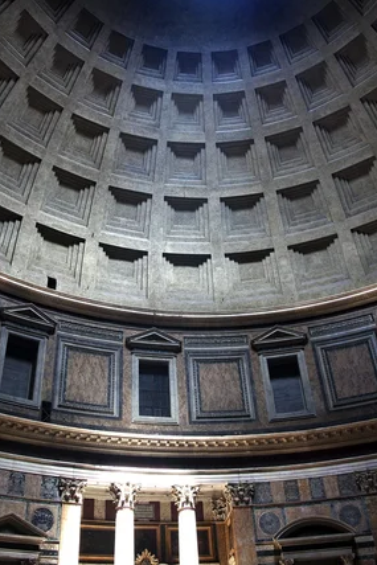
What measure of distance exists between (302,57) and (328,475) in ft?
47.8

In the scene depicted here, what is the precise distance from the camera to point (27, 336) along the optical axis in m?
17.9

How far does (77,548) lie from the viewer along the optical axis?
15667 millimetres

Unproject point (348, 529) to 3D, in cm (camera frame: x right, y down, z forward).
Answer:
(433, 668, 1628)

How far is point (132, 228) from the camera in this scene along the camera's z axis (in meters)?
21.8

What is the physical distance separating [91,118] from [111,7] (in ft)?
13.1

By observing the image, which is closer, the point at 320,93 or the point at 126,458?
the point at 126,458

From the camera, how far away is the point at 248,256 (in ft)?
72.4

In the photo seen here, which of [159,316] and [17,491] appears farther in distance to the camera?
[159,316]

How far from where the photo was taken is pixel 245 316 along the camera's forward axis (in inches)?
802

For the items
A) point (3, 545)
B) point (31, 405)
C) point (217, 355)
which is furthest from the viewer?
point (217, 355)

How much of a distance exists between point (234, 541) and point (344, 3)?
1796cm

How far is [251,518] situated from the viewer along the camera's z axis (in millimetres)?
17257

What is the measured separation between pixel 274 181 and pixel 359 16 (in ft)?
21.2

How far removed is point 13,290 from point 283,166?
11.2 metres

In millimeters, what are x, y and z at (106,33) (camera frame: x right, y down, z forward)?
(-2990, -9075, 20516)

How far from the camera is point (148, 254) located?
70.8ft

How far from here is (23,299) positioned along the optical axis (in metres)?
18.4

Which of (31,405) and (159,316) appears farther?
(159,316)

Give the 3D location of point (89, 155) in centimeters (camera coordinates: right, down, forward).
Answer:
(-374, -479, 2146)

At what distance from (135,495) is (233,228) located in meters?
10.3

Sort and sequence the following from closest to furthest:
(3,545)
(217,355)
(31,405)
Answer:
(3,545) → (31,405) → (217,355)

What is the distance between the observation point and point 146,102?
72.7 feet
